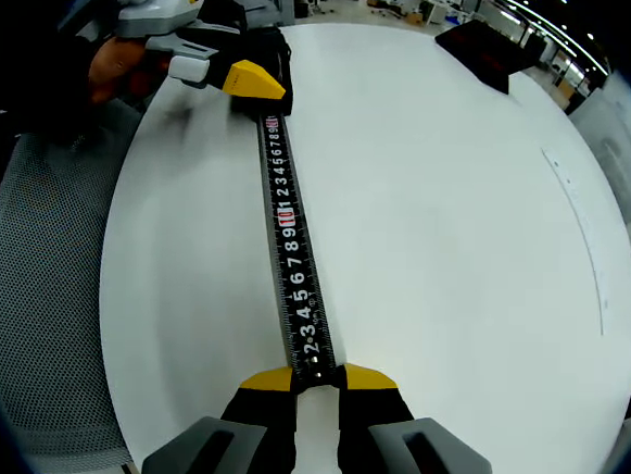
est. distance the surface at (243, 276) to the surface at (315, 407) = 4 in
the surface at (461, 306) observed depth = 5 in
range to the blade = 5 in
